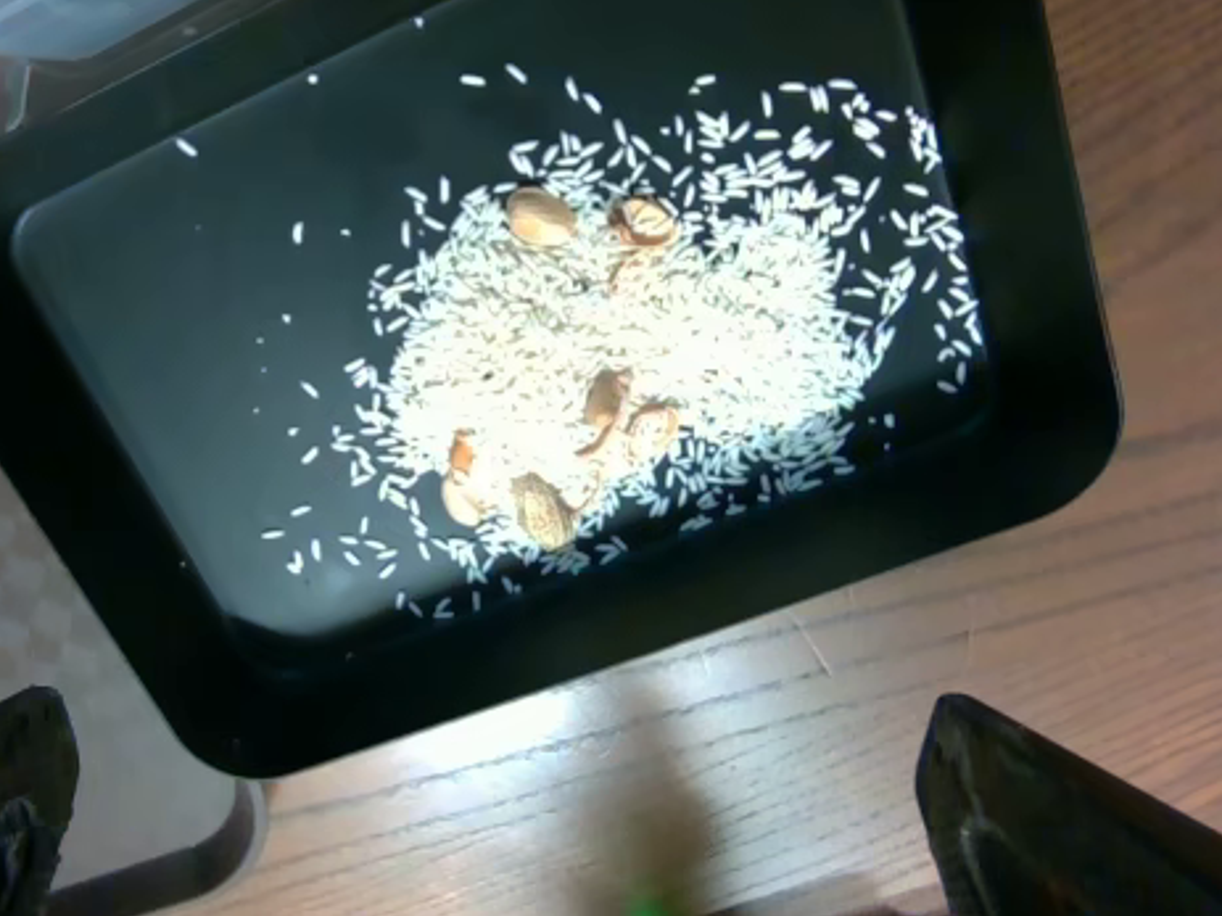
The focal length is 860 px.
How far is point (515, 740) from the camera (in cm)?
30.1
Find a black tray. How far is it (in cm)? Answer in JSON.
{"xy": [85, 286], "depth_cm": 24.6}
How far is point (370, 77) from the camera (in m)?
0.224
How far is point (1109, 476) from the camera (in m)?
0.259
